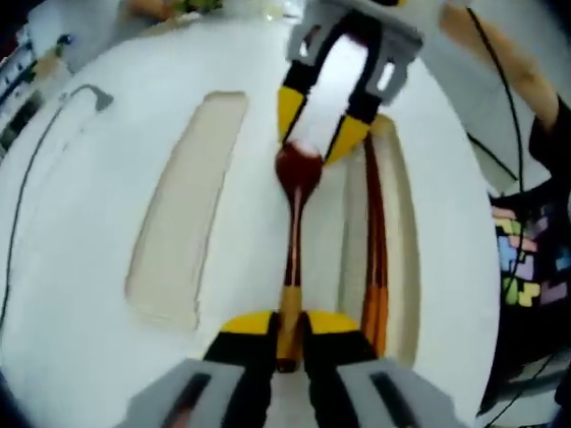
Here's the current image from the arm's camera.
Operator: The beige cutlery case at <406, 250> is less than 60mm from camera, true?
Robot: no
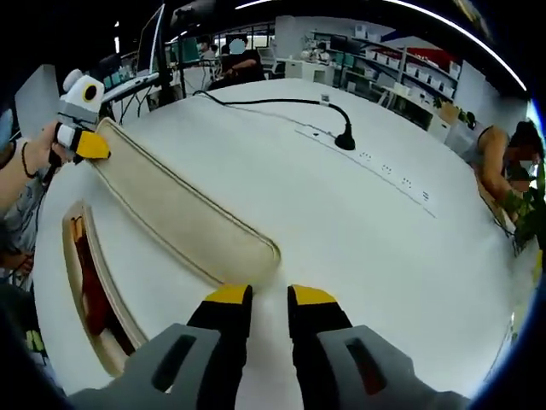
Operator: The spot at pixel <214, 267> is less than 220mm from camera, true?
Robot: yes
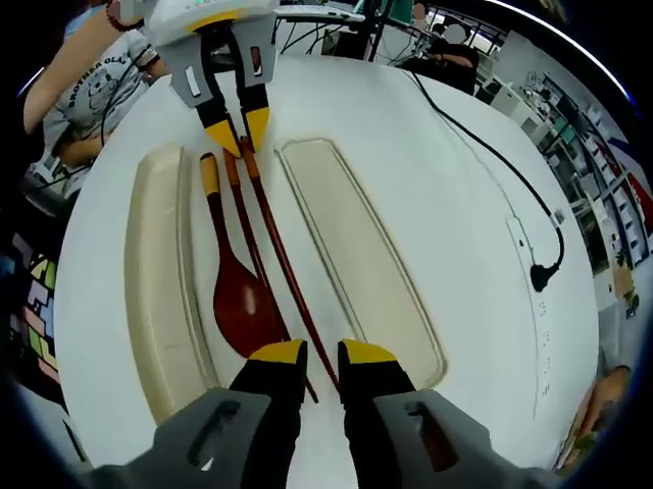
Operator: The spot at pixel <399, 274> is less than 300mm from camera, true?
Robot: yes
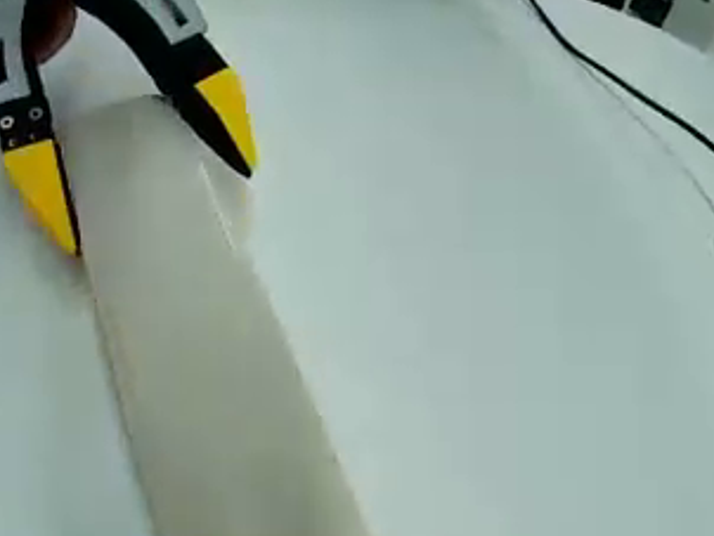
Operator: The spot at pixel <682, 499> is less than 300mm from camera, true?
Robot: yes
